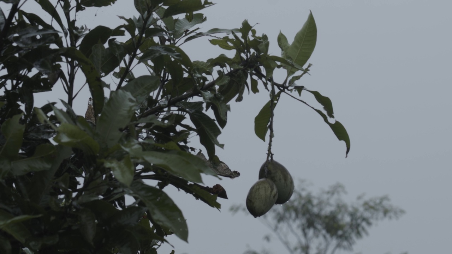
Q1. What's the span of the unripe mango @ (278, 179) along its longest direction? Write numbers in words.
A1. eleven centimetres

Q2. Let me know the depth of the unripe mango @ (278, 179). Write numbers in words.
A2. two hundred five centimetres

